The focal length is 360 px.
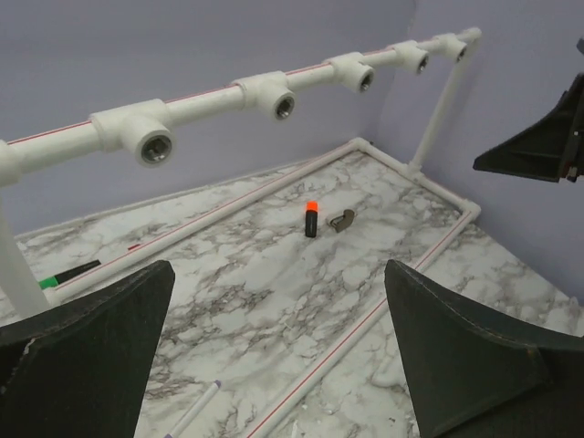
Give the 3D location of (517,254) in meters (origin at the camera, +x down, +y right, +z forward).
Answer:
(0.075, 0.548, 0.871)

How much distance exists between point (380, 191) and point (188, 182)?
0.486 m

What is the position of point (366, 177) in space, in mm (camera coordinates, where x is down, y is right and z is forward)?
(-126, 196, 982)

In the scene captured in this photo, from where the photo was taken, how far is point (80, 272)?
62.9 centimetres

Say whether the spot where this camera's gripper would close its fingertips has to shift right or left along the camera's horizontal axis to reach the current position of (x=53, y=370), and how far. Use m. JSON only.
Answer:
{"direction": "left", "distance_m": 0.045}

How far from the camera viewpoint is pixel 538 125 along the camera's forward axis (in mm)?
344

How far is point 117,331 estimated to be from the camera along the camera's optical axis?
0.103 m

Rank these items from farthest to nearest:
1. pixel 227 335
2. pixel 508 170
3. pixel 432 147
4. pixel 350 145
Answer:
pixel 350 145, pixel 432 147, pixel 227 335, pixel 508 170

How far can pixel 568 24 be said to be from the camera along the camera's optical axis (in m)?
0.652

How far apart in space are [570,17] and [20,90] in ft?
3.112

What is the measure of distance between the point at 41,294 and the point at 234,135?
563mm

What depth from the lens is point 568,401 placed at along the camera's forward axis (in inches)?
2.14

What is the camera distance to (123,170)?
729mm

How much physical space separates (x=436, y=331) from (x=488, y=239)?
880 millimetres

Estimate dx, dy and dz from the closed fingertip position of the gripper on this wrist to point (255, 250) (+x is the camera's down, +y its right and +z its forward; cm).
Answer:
(3.6, -7.5, 58.6)

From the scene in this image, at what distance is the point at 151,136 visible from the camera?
0.292m

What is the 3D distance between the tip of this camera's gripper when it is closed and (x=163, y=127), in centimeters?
20.8

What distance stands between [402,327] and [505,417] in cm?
5.8

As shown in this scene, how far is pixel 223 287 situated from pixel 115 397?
0.566 meters

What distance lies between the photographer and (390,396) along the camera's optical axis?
55.5cm

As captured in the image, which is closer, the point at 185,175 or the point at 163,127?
the point at 163,127

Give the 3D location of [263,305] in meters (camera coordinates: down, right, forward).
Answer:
(0.147, -0.057, 0.644)

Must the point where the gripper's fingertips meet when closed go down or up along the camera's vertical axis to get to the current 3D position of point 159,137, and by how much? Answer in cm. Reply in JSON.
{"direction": "up", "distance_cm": 9.1}

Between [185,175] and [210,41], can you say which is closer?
[210,41]

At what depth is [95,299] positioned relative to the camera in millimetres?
100

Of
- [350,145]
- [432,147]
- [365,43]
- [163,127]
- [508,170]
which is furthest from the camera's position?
[350,145]

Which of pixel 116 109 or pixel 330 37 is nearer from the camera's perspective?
pixel 116 109
